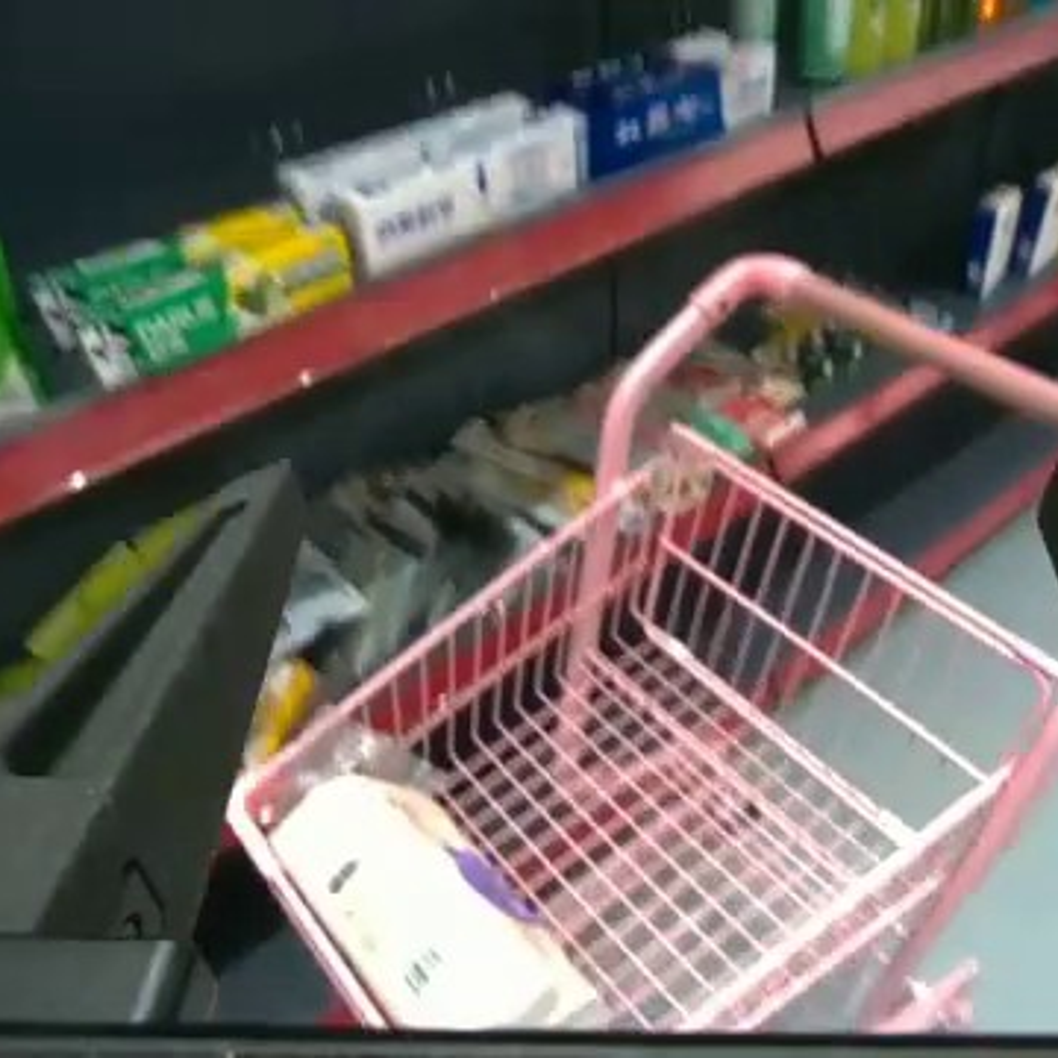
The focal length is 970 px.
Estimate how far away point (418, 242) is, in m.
0.74
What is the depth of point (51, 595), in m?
0.97
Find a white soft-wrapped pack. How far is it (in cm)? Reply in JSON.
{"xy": [407, 883], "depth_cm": 55.0}
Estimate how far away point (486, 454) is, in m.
1.15
